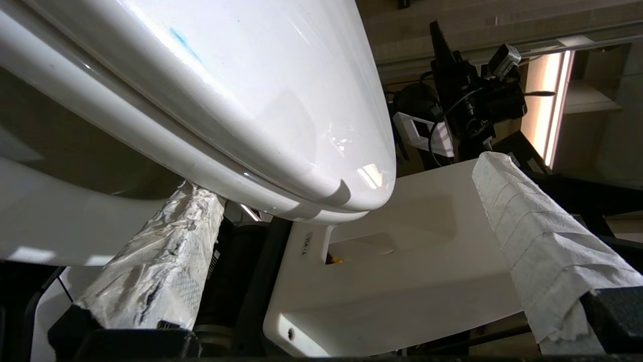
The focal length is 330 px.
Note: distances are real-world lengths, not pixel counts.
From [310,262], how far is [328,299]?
5.3cm

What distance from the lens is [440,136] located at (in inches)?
22.56

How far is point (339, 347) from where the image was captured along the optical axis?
36.9 centimetres

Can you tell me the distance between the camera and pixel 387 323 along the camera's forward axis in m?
0.33

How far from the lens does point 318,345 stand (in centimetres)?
36.6

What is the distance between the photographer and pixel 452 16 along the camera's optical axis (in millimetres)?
1449

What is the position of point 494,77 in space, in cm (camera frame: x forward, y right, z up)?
(52.9, 28.0, 17.6)

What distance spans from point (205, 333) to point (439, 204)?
0.31 metres

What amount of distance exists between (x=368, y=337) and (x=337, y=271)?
0.09 metres

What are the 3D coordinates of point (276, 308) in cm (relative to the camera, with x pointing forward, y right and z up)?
(33.1, -4.7, -12.5)

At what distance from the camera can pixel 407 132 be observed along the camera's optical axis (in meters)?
0.59

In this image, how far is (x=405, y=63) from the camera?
3.832 feet

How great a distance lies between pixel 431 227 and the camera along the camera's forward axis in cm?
32.4

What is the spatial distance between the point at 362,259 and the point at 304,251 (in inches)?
2.89

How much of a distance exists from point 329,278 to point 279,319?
63 mm

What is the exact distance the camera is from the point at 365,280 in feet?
1.01

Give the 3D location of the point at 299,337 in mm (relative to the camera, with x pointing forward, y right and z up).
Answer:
(340, -24, -158)
